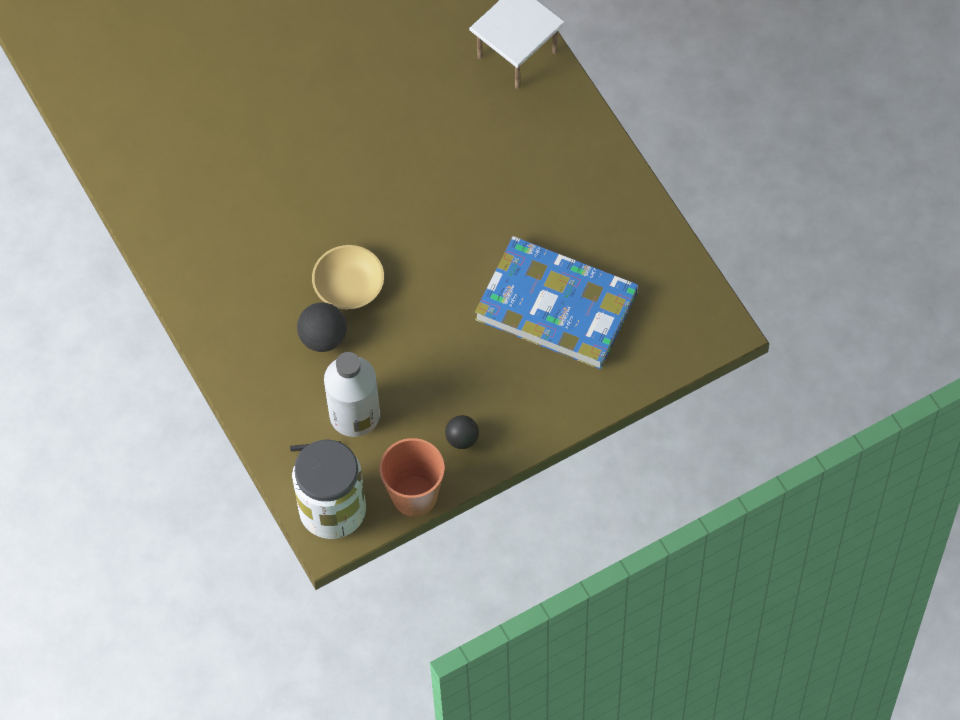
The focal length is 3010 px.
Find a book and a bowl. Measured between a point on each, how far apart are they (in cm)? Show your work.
Book: at (556, 302), depth ≈ 386.6 cm
Bowl: at (348, 277), depth ≈ 390.9 cm
Difference across the image ≈ 27.1 cm
Depth difference = 390.9 − 386.6 = 4.3 cm
Straight-line distance = √(difference across the image² + depth difference²) = √(27.1² + 4.3²) = 27.4 cm
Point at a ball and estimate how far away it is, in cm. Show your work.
Position in the image: (321, 327)
Edge pixels: (297, 327), (346, 327)
Span in pixels = 346 − 297 = 49 px
True span ≈ 6.2 cm
Depth = focal length × true span ÷ span in pixels = 3010 × 6.2 ÷ 49 = 380.9 cm
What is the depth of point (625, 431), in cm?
469.7
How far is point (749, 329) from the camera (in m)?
3.870
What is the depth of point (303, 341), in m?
3.835
